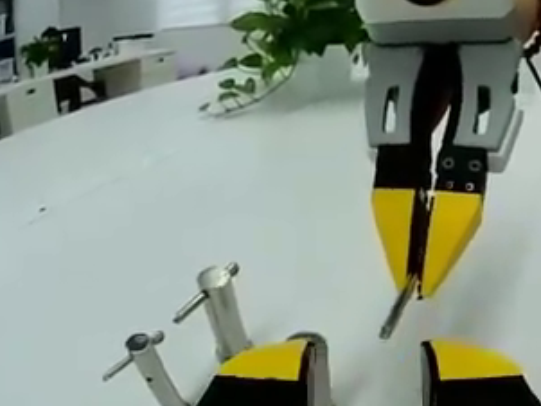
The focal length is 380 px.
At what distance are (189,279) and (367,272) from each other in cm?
14.5

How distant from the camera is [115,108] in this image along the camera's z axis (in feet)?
3.105

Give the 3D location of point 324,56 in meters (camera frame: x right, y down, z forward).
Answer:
(0.108, -0.315, 0.770)

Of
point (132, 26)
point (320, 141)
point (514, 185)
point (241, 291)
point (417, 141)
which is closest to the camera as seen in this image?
point (417, 141)

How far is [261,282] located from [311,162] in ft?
0.823

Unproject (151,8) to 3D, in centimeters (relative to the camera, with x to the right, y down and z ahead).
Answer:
(-149.8, -217.7, 386.8)

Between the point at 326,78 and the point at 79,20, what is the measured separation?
518.3cm

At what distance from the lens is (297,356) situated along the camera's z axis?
100 millimetres

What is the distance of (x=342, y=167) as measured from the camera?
18.94 inches

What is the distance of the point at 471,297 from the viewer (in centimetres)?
24.6

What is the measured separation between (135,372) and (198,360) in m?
0.044

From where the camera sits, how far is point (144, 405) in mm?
198

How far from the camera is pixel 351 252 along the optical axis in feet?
1.049

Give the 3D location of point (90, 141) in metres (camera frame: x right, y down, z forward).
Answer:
(-0.366, -0.113, 0.695)

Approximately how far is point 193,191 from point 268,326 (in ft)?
0.790

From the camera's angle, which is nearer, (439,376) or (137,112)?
(439,376)

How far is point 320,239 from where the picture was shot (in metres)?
0.340

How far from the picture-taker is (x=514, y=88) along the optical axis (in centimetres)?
14.6

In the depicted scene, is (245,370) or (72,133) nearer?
(245,370)

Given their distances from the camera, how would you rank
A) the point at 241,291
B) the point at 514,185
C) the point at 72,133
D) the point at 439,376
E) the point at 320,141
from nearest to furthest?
1. the point at 439,376
2. the point at 241,291
3. the point at 514,185
4. the point at 320,141
5. the point at 72,133

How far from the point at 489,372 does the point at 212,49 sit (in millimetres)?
3707

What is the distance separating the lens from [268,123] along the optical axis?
0.694 metres

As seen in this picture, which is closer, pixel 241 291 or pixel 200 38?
pixel 241 291
